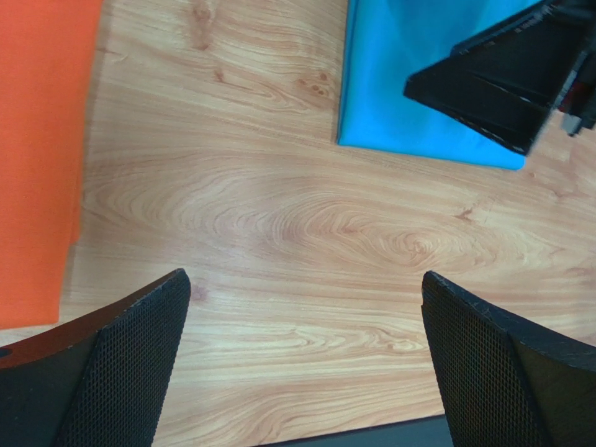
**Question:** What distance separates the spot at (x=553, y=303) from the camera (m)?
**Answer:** Approximately 0.481 m.

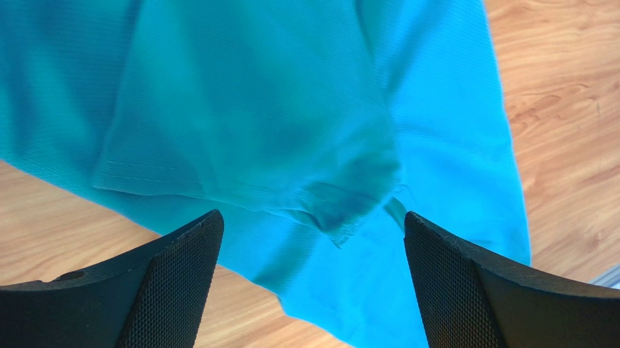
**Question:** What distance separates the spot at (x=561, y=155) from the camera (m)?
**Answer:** Approximately 0.303 m.

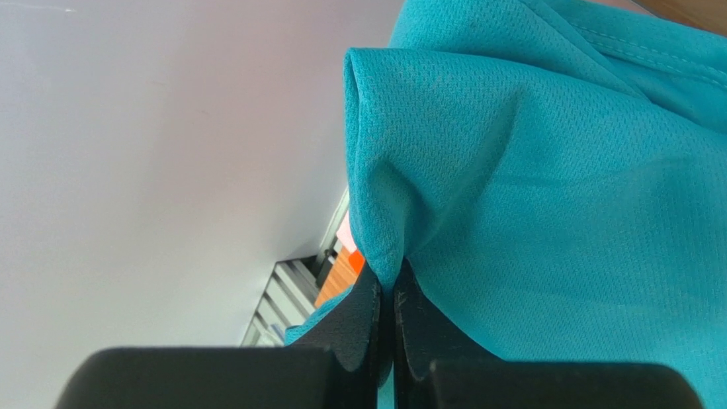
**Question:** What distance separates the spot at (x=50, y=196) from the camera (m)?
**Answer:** Approximately 0.272 m.

